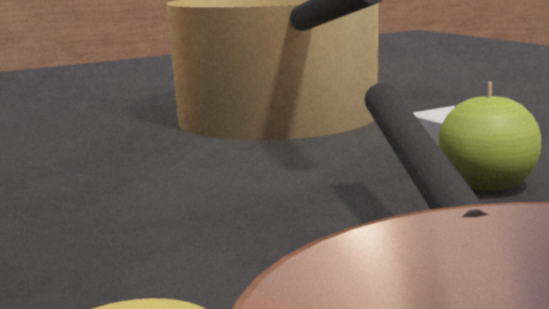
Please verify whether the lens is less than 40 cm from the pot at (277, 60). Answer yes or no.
no

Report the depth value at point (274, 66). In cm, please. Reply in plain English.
I'd estimate 69.2 cm.

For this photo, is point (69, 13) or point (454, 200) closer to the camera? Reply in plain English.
Point (454, 200) is nearer the lens.

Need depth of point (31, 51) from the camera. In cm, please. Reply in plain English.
Maybe 277.3 cm.

